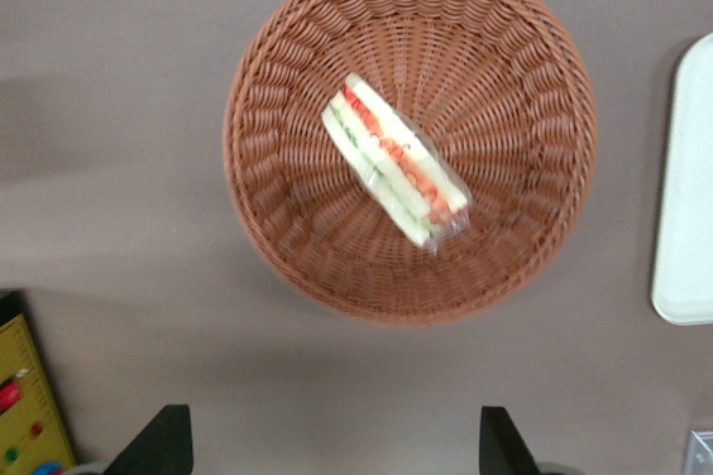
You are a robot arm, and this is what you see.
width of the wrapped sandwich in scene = 0.053 m
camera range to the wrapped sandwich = 0.344 m
